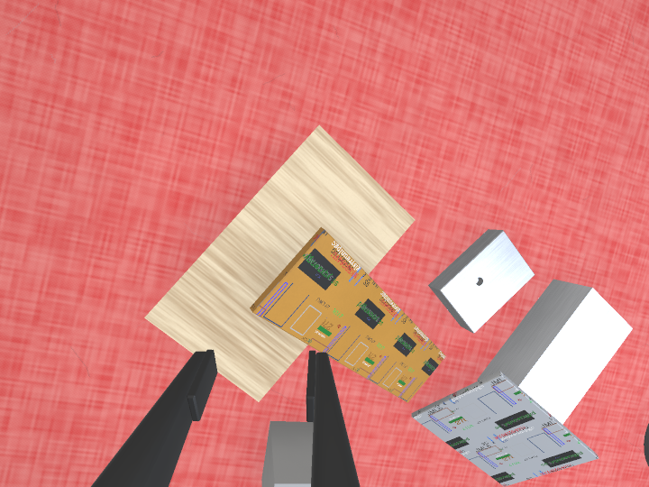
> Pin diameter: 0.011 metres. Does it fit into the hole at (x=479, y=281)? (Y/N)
N
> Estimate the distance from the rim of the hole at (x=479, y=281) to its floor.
0.006 metres
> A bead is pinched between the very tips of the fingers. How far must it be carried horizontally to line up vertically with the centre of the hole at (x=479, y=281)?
0.156 metres
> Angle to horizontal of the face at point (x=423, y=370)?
31 degrees
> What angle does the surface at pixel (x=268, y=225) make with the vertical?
90 degrees
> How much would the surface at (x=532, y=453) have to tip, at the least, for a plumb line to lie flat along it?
57 degrees
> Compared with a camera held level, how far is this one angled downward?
78 degrees
